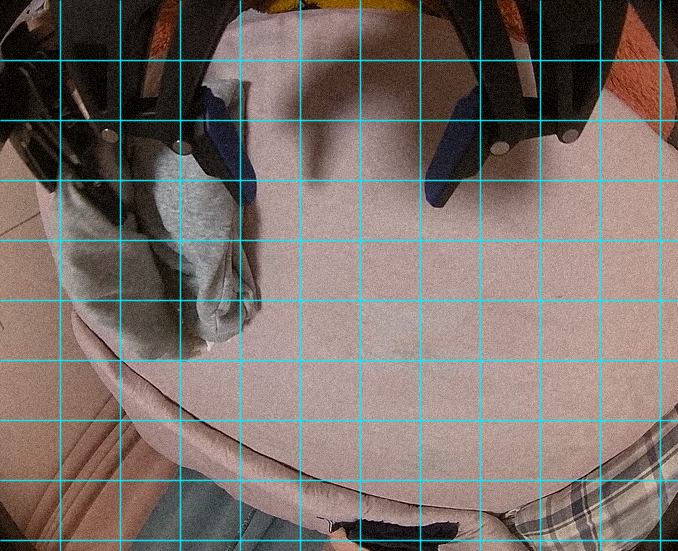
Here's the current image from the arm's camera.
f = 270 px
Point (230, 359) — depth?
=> 31.7 centimetres
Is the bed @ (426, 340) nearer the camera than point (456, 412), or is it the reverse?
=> the bed @ (426, 340)
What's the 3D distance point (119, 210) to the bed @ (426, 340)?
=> 24.5 centimetres
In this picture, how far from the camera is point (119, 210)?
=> 13.4 centimetres
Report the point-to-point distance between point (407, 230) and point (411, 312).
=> 6.4 centimetres
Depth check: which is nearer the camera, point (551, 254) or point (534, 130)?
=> point (534, 130)
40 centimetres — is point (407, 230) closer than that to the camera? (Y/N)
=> Y
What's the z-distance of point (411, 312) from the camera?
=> 19.3 centimetres
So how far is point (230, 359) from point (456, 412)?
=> 27.5 centimetres
